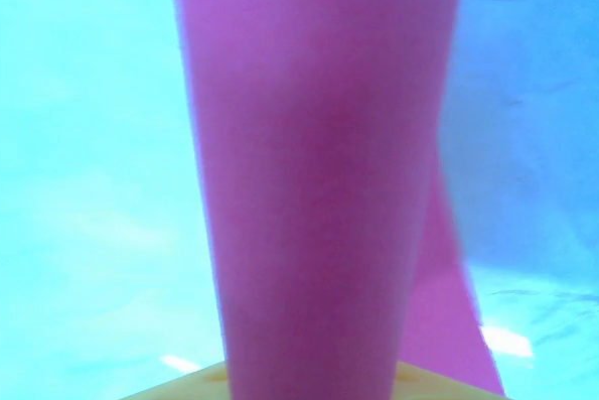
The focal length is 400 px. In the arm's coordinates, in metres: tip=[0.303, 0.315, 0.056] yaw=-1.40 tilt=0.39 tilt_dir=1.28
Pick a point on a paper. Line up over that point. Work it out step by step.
Paper: at (317, 204)
Spot straight below the gripper: (352, 294)
Gap right in the image ≈ 0.014 m (measured parallel to the ground, though from here the point appears left of the landing spot)
Gap up in the image ≈ 0.050 m
Image right, in the arm's axes = (cos(yaw), sin(yaw)) = (cos(-1.40), sin(-1.40)) = (0.170, -0.985)
Image up, in the arm's axes = (-sin(yaw), cos(yaw)) = (0.985, 0.170)
Move = gap right × image right + gap up × image up = 0.014 × (0.170, -0.985) + 0.050 × (0.985, 0.170) = (0.052, -0.005) m
Goal = tip + move = (0.303, 0.315) + (0.052, -0.005) = (0.355, 0.310) m
Distance to move = √(0.052² + (-0.005)²) = 0.052 m
Lined up before moving (within 0.02 m)? 0.052 ≥ 0.02, so no
